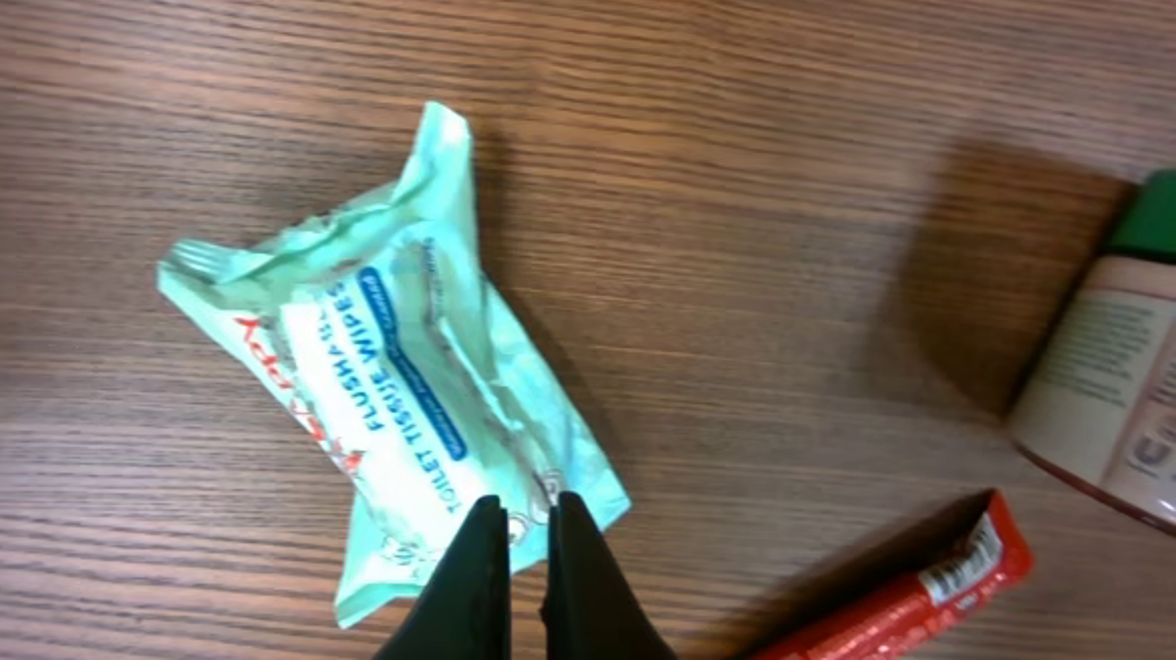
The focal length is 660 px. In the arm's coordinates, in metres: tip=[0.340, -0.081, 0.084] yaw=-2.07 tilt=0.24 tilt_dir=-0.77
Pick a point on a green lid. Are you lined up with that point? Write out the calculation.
Green lid: pixel (1146, 230)
Where the gripper would land: (511, 362)
Error right in the picture ~ 0.164 m
Error up in the picture ~ 0.035 m
Picture right, in the arm's axes = (cos(yaw), sin(yaw)) = (cos(-2.07), sin(-2.07)) = (-0.479, -0.878)
Picture up, in the arm's axes = (-sin(yaw), cos(yaw)) = (0.878, -0.479)
Move = error right * picture right + error up * picture up = 0.164 * (-0.479, -0.878) + 0.035 * (0.878, -0.479) = (-0.048, -0.161) m
Target = tip + move = (0.340, -0.081) + (-0.048, -0.161) = (0.292, -0.242) m
Length of the move = sqrt((-0.048)**2 + (-0.161)**2) = 0.168 m
Lined up (within 0.02 m)? 0.168 >= 0.02, so no
